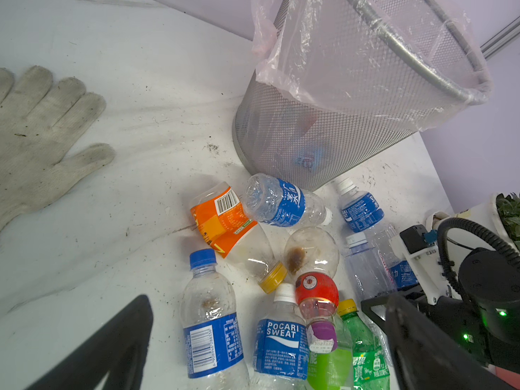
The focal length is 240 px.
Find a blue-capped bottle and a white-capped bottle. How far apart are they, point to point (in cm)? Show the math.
Blue-capped bottle: at (217, 368), depth ≈ 22.8 cm
White-capped bottle: at (276, 204), depth ≈ 32.1 cm
Difference in the image plane ≈ 14.7 cm
Depth difference = 32.1 - 22.8 = 9.3 cm
Straight-line distance = sqrt(difference in the image plane^2 + depth difference^2) = sqrt(14.7^2 + 9.3^2) = 17.4 cm
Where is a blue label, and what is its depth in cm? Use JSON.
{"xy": [212, 339], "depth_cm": 23.7}
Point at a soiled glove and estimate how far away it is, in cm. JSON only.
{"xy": [4, 173], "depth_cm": 25.5}
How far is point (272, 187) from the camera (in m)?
0.322
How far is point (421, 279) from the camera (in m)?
0.317
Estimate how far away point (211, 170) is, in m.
0.382
